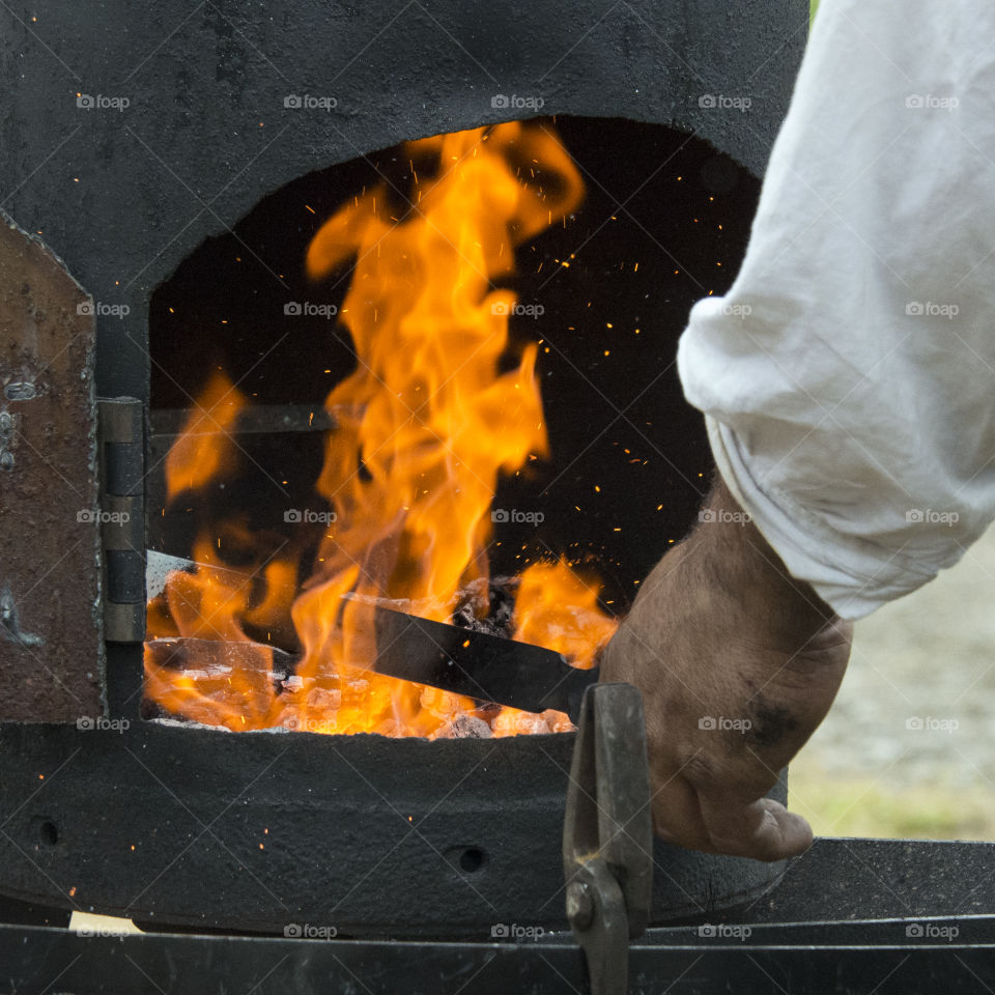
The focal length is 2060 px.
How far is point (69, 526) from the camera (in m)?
1.049
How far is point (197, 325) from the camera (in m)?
1.285
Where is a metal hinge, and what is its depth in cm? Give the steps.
Position in the image: (123, 517)
Endpoints: (121, 397), (125, 642)
Size in pixels = sqrt((125 - 121)^2 + (642 - 397)^2) = 245 px
True size ≈ 12.5 cm
Distance from the camera = focal length * true size / size in pixels = 2060 * 12.5 / 245 = 105.1 cm
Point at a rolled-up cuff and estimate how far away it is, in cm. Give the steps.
Position in the image: (815, 541)
Endpoints: (705, 419), (893, 599)
Size in pixels = sqrt((893 - 705)^2 + (599 - 419)^2) = 260 px
True size ≈ 10.3 cm
Distance from the camera = focal length * true size / size in pixels = 2060 * 10.3 / 260 = 81.6 cm
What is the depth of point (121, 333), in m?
1.054
